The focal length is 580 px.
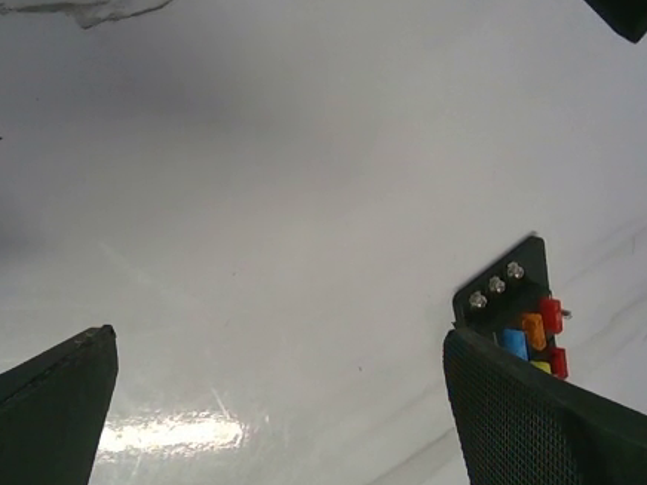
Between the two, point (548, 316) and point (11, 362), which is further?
point (548, 316)

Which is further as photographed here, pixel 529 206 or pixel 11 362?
pixel 529 206

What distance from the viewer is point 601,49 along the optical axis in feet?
1.081

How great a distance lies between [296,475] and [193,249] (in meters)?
0.113

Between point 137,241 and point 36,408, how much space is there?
0.088 metres

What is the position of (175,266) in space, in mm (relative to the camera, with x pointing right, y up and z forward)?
(-51, -8, 196)

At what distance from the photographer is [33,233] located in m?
0.166

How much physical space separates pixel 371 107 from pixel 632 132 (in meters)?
0.211

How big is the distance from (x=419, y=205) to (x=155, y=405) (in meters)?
0.141

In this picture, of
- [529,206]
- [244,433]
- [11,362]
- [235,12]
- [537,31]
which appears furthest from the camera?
[529,206]

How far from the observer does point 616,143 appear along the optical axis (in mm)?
356

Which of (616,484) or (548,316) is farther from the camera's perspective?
(548,316)

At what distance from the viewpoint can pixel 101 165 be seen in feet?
0.575

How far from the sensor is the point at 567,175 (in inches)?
13.04

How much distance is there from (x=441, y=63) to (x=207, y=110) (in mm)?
114

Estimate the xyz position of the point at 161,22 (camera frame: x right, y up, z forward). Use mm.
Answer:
(-51, 68, 179)

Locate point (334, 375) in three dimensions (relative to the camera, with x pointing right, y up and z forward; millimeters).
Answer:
(5, -58, 250)

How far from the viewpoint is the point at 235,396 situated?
220mm

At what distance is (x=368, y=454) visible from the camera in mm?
272

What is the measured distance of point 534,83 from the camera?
0.981 ft

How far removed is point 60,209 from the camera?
16.9 cm

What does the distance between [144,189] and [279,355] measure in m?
0.087

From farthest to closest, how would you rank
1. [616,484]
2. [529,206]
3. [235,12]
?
[529,206] → [235,12] → [616,484]
